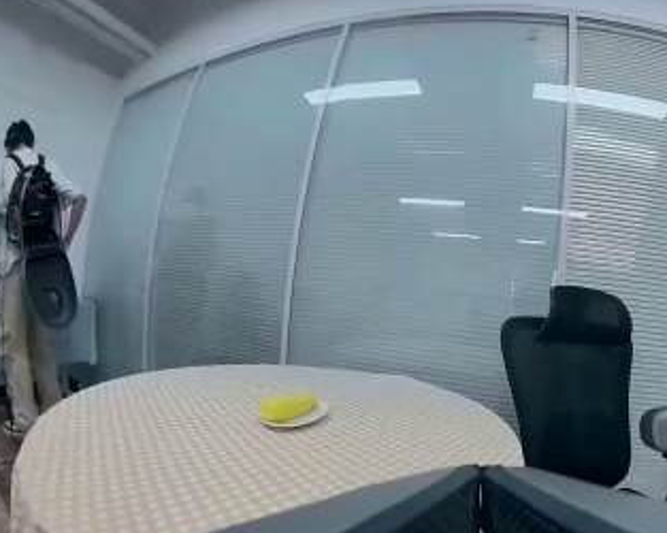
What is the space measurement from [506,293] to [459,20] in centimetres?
131.7

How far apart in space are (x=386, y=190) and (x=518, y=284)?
64.5cm

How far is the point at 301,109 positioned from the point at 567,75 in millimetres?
1218

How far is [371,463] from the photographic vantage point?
45.7 cm

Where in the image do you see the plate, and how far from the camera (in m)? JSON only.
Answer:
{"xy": [314, 414], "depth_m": 0.671}

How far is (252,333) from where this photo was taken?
1.539 metres

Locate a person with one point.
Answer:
(28, 224)

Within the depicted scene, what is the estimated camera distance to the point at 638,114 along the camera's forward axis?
0.839m

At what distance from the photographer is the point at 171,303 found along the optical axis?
1.868 m

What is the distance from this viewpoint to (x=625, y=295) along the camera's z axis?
30.96 inches

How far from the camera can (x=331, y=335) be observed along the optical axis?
4.381ft

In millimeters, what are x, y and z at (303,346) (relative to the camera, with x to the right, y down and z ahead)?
(-135, 332, 1396)

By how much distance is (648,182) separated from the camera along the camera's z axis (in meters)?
0.791

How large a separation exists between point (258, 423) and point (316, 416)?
117 mm

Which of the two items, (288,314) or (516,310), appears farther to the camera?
(288,314)

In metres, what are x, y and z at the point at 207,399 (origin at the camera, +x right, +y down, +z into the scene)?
(-0.302, 0.290, 0.739)

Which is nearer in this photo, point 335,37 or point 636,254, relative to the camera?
point 636,254

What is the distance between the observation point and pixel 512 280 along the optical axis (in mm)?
1005

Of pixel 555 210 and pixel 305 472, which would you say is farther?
pixel 555 210
